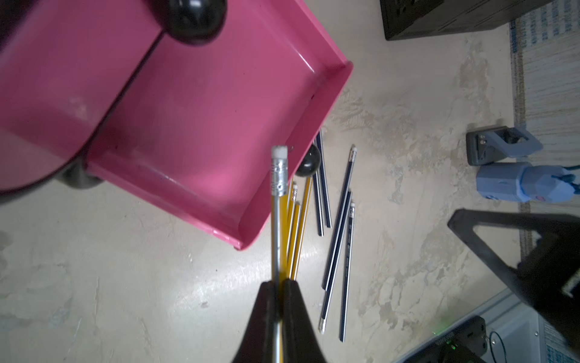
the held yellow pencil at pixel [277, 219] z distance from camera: 8 centimetres
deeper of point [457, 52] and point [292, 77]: point [457, 52]
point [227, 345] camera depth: 24 centimetres
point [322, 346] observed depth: 29 centimetres
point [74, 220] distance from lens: 19 centimetres
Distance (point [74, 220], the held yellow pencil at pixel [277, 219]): 22 centimetres
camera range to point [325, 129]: 27 centimetres
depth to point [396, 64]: 30 centimetres
